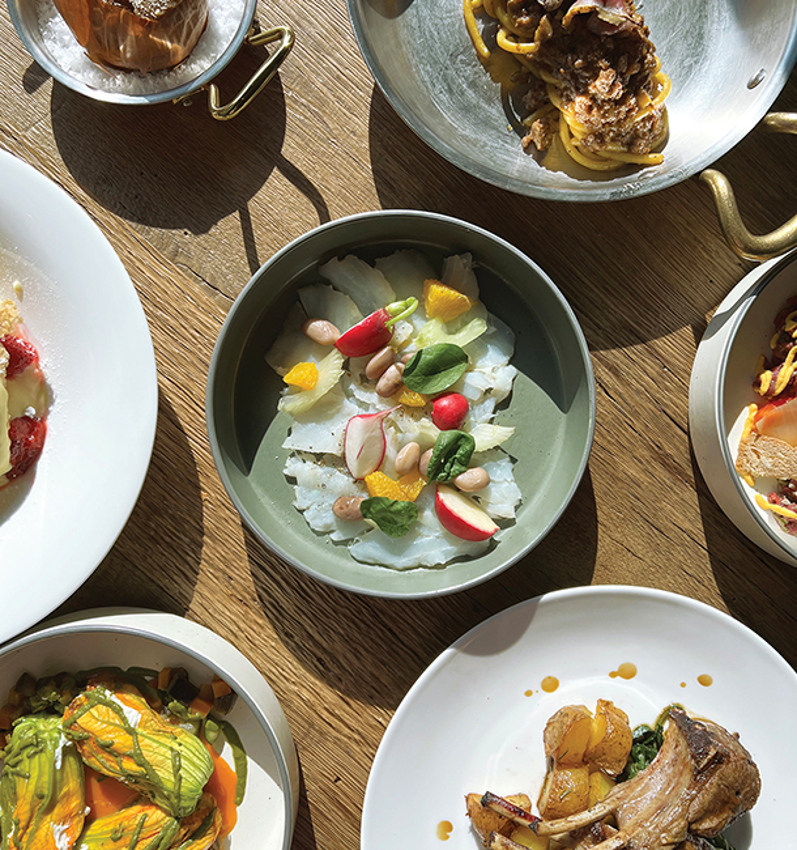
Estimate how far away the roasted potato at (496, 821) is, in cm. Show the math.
Edge pixels: (466, 809), (530, 809)
True size: about 3.5 cm
Size in pixels = 530 - 466 = 64 px
Focal length: about 1140 px
Distance from the camera = focal length * true size / size in pixels = 1140 * 3.5 / 64 = 62.3 cm
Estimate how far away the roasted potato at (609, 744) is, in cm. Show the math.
Edge pixels: (609, 700), (593, 769)
True size: about 3.9 cm
Size in pixels = sqrt((609 - 593)^2 + (769 - 700)^2) = 71 px
Distance from the camera = focal length * true size / size in pixels = 1140 * 3.9 / 71 = 62.6 cm
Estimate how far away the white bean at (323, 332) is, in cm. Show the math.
Edge pixels: (303, 332), (339, 332)
True size: about 2.0 cm
Size in pixels = 339 - 303 = 36 px
Distance from the camera = focal length * true size / size in pixels = 1140 * 2.0 / 36 = 63.3 cm
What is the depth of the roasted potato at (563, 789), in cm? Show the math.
Edge pixels: (552, 765), (552, 819)
True size: about 3.0 cm
Size in pixels = 819 - 765 = 54 px
Distance from the camera = focal length * true size / size in pixels = 1140 * 3.0 / 54 = 63.3 cm
